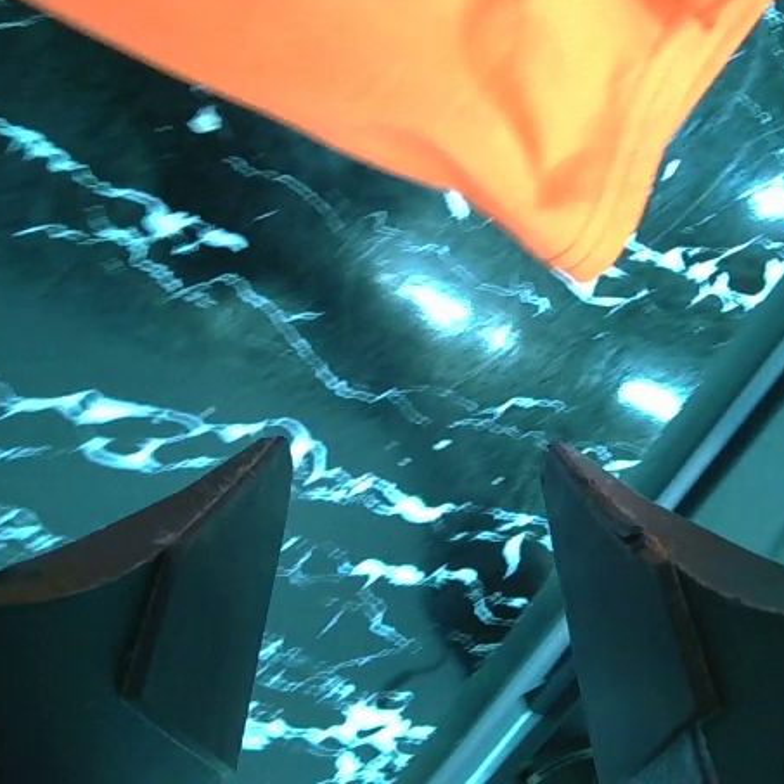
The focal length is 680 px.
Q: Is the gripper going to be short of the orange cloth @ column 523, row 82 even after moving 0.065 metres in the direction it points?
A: yes
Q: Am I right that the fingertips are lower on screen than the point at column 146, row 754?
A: no
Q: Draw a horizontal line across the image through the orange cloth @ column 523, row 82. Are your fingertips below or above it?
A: below
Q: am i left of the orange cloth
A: yes
